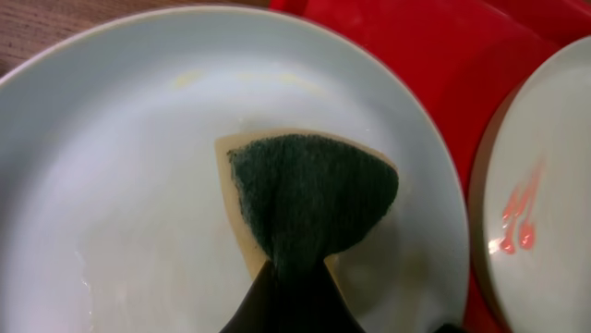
the green sponge near (317, 186) aperture needed - 51 millimetres
3D distance between the green sponge near (317, 186) and the red tray near (460, 51) - 114 millimetres
camera depth of the white plate near (179, 77) - 120 millimetres
